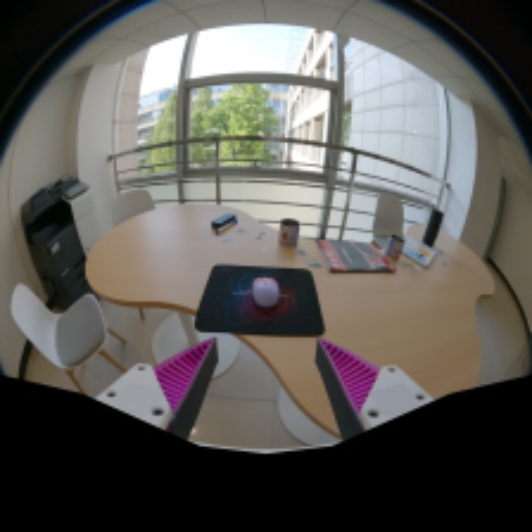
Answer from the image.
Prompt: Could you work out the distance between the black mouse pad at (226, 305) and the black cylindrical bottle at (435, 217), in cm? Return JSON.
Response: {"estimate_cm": 110.4}

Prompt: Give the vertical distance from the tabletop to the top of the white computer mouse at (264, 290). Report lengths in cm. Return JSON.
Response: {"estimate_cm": 4.4}

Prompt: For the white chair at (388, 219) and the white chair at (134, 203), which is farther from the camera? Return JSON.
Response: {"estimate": "white chair at (388, 219)"}

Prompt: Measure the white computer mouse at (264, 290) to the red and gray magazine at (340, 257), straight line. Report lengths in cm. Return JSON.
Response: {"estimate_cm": 35.3}

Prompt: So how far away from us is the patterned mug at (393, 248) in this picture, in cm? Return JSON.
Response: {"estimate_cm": 70.7}

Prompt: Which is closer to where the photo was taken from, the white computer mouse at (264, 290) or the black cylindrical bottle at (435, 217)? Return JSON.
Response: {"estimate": "white computer mouse"}

